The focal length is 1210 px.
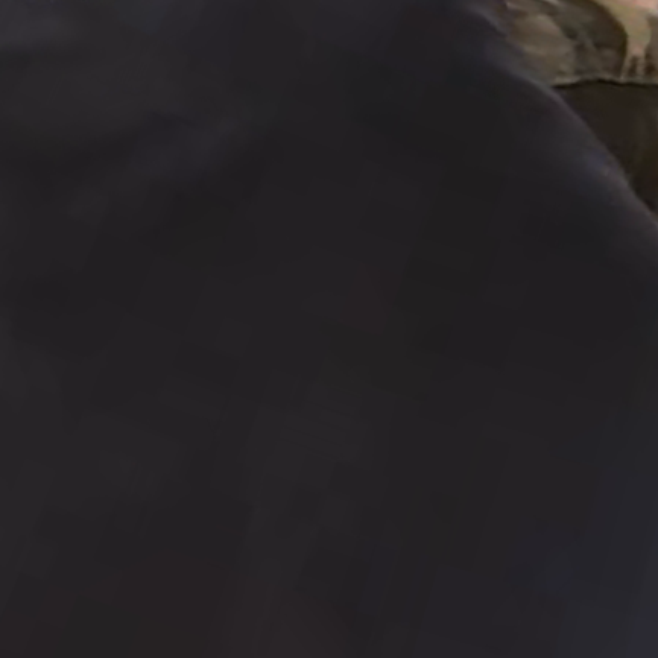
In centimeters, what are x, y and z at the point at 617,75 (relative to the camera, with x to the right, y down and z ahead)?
(9.8, -8.6, 39.9)

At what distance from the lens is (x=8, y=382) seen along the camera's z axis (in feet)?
1.123

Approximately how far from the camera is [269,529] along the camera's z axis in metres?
0.324

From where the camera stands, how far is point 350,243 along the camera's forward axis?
0.367 m

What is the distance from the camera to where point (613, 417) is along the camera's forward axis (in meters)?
0.321

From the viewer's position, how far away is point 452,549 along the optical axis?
0.320 metres

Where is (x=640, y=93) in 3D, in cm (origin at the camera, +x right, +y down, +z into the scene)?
(10.7, -8.1, 40.3)

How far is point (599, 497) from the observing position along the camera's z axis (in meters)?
0.316

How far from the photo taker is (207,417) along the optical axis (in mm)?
340

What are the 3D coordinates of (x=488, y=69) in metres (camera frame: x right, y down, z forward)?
(0.050, -0.081, 0.366)

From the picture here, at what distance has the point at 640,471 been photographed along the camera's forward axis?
315 millimetres

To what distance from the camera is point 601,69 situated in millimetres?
401
